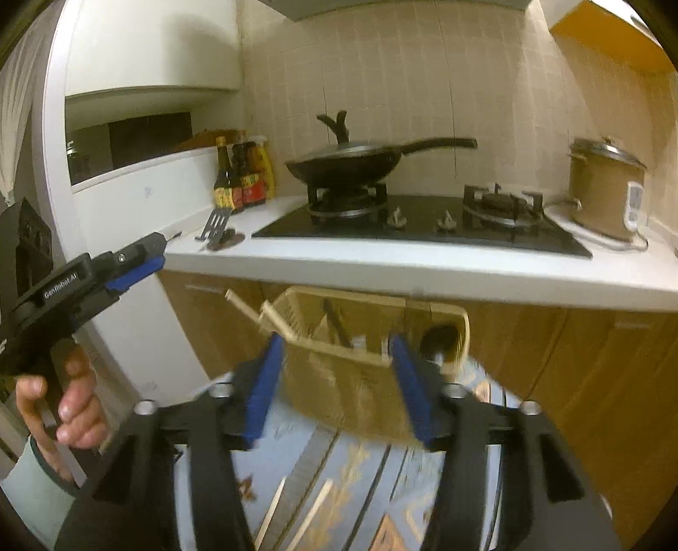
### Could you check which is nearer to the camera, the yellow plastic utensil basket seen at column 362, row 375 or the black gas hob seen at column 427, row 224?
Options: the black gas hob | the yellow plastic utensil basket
the yellow plastic utensil basket

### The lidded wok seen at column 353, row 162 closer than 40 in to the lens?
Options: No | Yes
Yes

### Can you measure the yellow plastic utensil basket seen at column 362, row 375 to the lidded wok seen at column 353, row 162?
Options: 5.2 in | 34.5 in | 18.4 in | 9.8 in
18.4 in

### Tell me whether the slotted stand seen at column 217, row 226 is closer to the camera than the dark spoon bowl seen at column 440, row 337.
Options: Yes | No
No

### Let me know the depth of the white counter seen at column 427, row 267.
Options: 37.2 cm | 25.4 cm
37.2 cm

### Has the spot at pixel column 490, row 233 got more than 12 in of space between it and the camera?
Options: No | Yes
Yes

